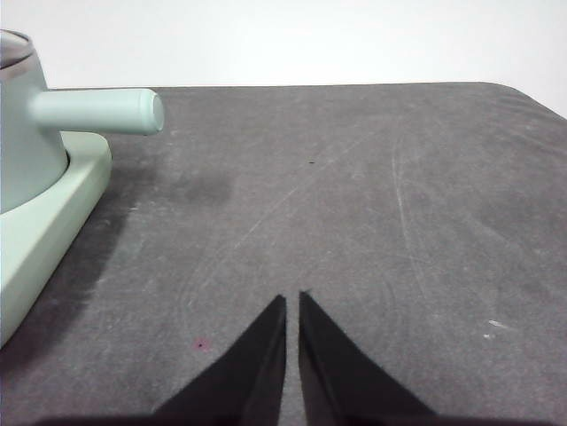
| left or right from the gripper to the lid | left |
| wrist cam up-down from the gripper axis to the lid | 3 inches up |
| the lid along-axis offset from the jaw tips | 8 inches |
